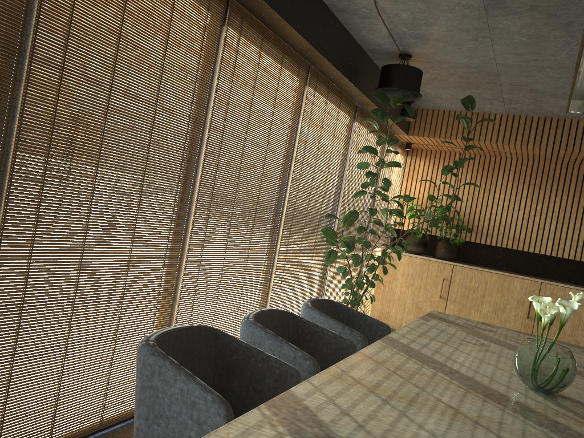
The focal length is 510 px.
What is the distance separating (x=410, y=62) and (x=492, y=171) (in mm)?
3343

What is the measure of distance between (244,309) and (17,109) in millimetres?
2747

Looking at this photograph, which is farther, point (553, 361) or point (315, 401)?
point (553, 361)

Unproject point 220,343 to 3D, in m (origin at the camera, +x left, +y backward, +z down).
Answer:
(0.38, -2.70, 0.67)

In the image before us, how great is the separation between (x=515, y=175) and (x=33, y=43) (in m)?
7.44

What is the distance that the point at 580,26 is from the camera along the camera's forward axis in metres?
4.09

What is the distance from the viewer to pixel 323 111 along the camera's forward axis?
544 centimetres

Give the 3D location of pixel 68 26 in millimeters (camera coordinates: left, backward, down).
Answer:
(1126, -2550, -970)

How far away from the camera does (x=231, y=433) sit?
4.97ft

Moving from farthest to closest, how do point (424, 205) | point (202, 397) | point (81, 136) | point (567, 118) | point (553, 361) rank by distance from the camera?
point (424, 205) → point (567, 118) → point (81, 136) → point (553, 361) → point (202, 397)

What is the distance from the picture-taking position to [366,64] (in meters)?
5.69

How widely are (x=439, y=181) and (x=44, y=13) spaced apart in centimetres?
719

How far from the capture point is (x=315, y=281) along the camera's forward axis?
20.8ft

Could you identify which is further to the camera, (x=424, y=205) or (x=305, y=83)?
(x=424, y=205)

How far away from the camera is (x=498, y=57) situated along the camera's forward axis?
5058 mm

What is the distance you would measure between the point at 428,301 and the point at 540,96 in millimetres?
3446

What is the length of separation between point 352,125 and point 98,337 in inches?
165

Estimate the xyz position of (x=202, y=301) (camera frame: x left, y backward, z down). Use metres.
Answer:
(0.71, -4.00, 0.66)

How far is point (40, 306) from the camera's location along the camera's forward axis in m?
2.67

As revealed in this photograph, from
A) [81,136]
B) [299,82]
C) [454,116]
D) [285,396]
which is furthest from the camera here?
[454,116]

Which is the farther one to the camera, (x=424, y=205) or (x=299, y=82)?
(x=424, y=205)

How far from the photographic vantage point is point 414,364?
2682 mm

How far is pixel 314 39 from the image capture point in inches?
175
